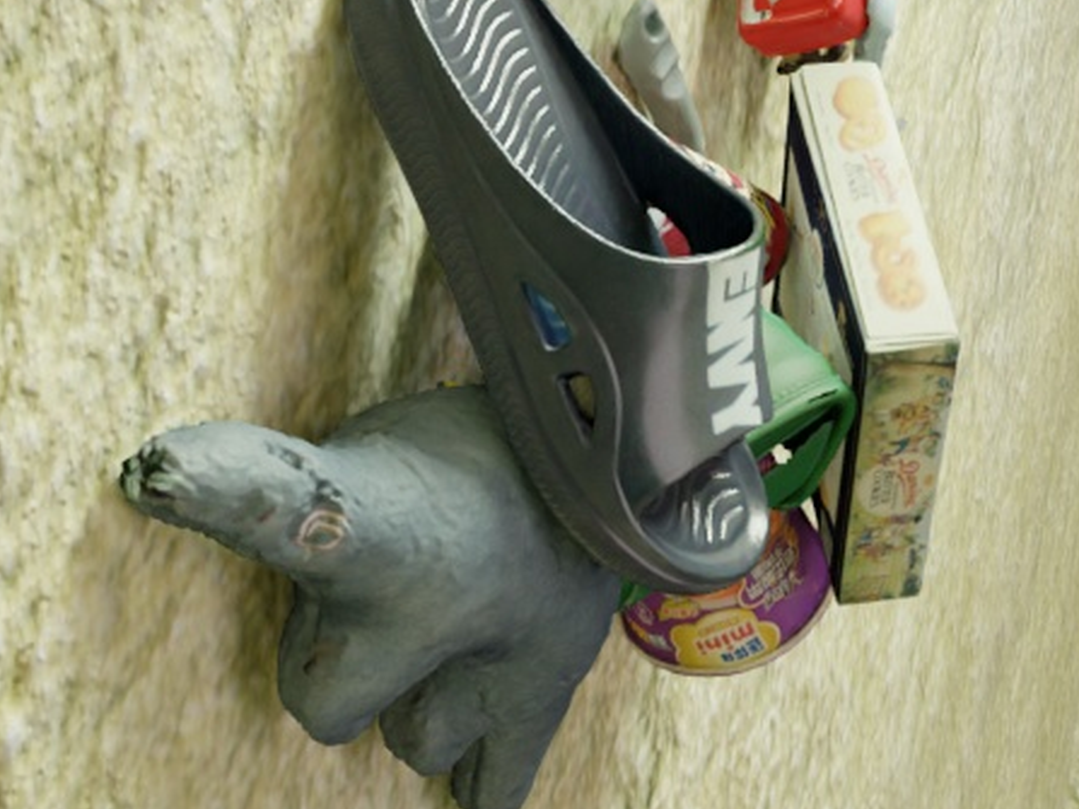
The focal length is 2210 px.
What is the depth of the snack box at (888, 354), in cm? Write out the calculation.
Endpoints: (805, 63), (915, 595)
Actual size: about 25.3 cm
Apparent size = sqrt((915 - 805)^2 + (595 - 63)^2) = 543 px
Distance = focal length * actual size / apparent size = 2210 * 25.3 / 543 = 103.0 cm
